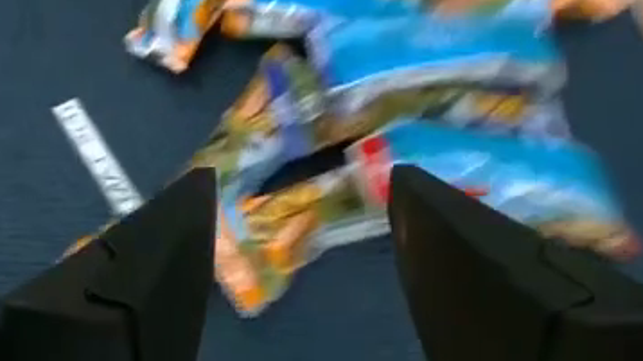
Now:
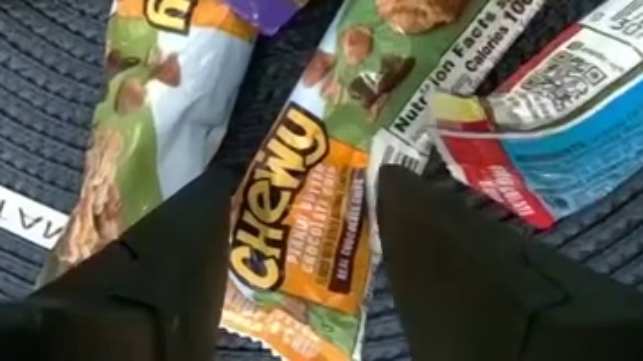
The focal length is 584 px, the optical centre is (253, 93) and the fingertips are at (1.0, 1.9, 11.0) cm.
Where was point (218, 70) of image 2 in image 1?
[269, 161]
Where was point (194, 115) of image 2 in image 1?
[251, 172]
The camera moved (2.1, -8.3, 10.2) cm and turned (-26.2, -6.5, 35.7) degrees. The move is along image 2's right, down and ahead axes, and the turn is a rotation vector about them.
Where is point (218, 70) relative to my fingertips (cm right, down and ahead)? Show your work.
Match in image 1: (269, 161)
Lens distortion: small
Corrected for the turn = (269, 161) rotated by (26.2, 6.5, -35.7) degrees = (289, -143)
Disparity in y = -143 − 70 = -213 px
Pixels from centre = -143 − 93 = -236 px
Depth = (focal length × move down − pixels from centre × move ahead) ÷ disparity = (584 × (-8.3) − (-236) × 10.2) ÷ (-213) = (-4847.2 − (-2407.2)) ÷ (-213) = -2440 ÷ (-213) = 11.5 cm
Right of the camera = (x − centre x) × depth ÷ focal length = (218 − 253) × 11.5 ÷ 584 = -0.7 cm
Down from the camera = (y − centre y) × depth ÷ focal length = (70 − 93) × 11.5 ÷ 584 = -0.5 cm
Offset = (right, down, depth) − fingertips = (-0.7, -0.5, 11.5) − (1.0, 1.9, 11.0) = (-1.7, -2.4, 0.5) cm
Between the fingers? no
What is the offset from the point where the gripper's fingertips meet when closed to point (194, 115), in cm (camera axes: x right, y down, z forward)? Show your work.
Match in image 1: (251, 172)
Lens distortion: small
Corrected for the turn = (251, 172) rotated by (26.2, 6.5, -35.7) degrees = (280, -121)
Disparity in y = -121 − 115 = -236 px
Pixels from centre = -121 − 93 = -214 px
Depth = (focal length × move down − pixels from centre × move ahead) ÷ disparity = (584 × (-8.3) − (-214) × 10.2) ÷ (-236) = (-4847.2 − (-2182.8)) ÷ (-236) = -2664.4 ÷ (-236) = 11.3 cm
Right of the camera = (x − centre x) × depth ÷ focal length = (194 − 253) × 11.3 ÷ 584 = -1.1 cm
Down from the camera = (y − centre y) × depth ÷ focal length = (115 − 93) × 11.3 ÷ 584 = 0.4 cm
Offset = (right, down, depth) − fingertips = (-1.1, 0.4, 11.3) − (1.0, 1.9, 11.0) = (-2.1, -1.5, 0.3) cm
Between the fingers? maybe
